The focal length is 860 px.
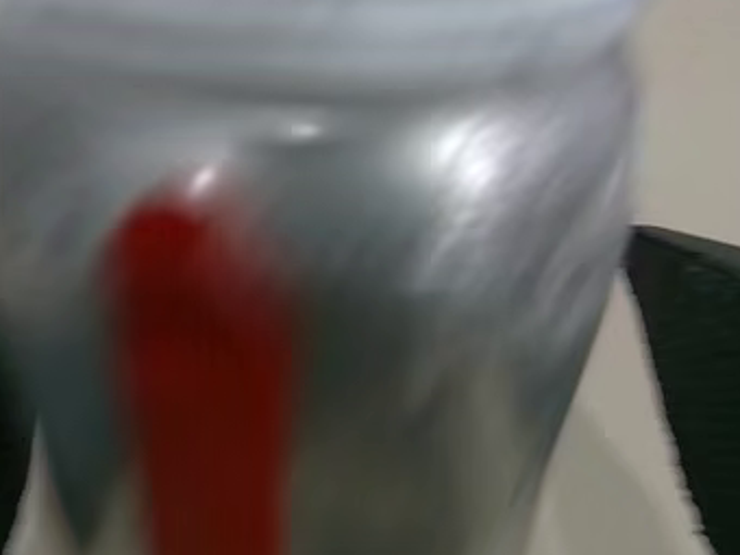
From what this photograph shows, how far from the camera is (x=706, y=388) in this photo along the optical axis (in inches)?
3.31

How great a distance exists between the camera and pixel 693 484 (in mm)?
87

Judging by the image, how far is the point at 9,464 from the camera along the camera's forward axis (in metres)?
0.076

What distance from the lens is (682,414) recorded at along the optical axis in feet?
0.293

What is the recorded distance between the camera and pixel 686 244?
9.1 cm

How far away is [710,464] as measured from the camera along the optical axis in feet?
0.274
